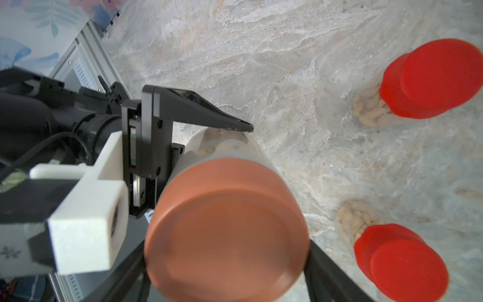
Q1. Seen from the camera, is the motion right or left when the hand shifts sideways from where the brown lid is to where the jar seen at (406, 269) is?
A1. right

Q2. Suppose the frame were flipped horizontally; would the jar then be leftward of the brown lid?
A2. yes

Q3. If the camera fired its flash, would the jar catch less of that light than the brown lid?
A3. yes

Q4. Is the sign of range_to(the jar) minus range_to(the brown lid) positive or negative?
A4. positive

